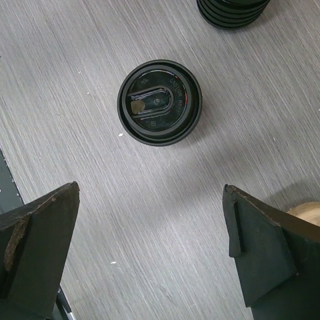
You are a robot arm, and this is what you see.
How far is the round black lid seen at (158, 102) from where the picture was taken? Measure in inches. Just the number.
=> 10.2
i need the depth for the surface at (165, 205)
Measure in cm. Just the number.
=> 36.5
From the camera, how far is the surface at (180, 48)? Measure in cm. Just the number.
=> 35.9
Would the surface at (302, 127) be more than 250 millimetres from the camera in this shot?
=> Yes.
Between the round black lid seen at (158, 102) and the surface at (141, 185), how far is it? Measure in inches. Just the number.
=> 5.8
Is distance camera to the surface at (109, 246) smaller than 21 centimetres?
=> No.
